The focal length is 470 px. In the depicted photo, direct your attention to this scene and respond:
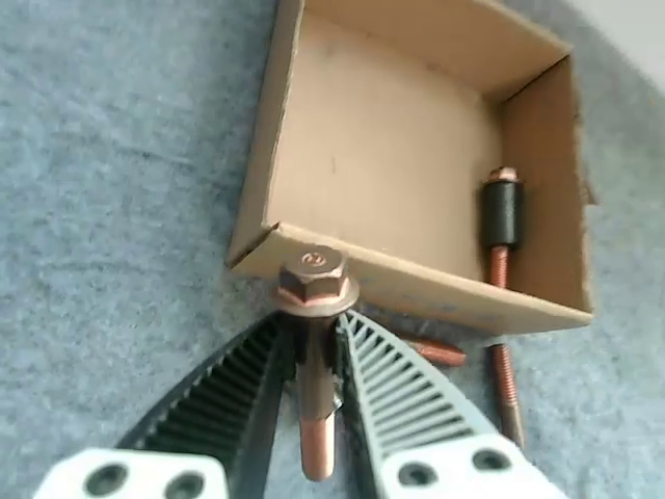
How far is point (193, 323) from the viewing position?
0.600ft

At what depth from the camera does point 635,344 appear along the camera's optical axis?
0.29 metres

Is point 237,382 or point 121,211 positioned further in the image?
point 121,211

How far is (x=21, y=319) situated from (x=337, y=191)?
0.14 m

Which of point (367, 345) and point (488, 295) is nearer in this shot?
point (367, 345)

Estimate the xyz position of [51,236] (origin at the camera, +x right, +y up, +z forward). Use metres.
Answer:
(-0.102, 0.004, 0.171)

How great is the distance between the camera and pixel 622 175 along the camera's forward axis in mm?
333

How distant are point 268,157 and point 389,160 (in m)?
0.09

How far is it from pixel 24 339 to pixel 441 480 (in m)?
0.15

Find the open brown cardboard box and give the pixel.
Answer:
(312, 244)

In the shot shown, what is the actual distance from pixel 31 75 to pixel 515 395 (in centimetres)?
25.5

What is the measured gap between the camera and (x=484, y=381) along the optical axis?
234 mm

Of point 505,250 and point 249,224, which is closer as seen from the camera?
point 249,224

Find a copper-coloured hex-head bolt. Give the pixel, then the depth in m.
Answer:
[314, 283], 0.110 m

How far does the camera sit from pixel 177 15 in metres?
0.22

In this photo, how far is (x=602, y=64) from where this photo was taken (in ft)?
1.19

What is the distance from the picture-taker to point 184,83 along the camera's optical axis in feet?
0.69

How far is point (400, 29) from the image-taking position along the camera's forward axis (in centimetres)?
25.0

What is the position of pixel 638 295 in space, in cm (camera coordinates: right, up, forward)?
(19.7, -3.0, 30.3)
